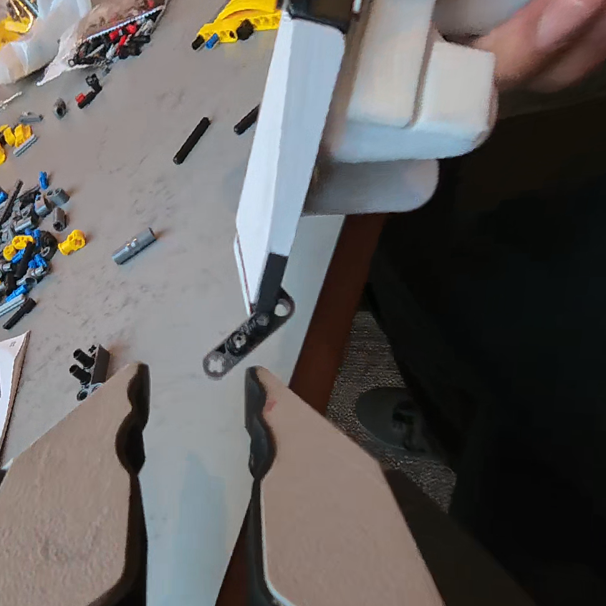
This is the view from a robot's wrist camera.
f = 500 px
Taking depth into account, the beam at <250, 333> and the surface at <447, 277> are 21.6 cm apart.
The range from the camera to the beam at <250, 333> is 13.8 cm.
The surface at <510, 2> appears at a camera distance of 18.0 cm.
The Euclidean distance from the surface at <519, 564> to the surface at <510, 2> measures 25.9 cm.
